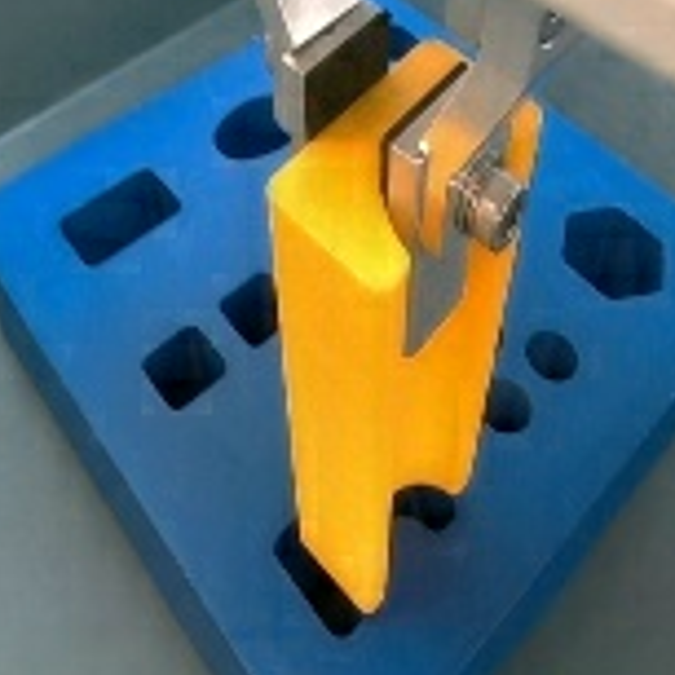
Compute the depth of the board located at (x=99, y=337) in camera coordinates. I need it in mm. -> 243
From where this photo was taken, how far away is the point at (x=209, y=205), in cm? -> 28.2
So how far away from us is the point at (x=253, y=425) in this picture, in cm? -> 22.5
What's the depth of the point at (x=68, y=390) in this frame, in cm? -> 23.2
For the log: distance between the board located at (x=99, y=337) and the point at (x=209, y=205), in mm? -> 65
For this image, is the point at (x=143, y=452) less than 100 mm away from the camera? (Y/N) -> N
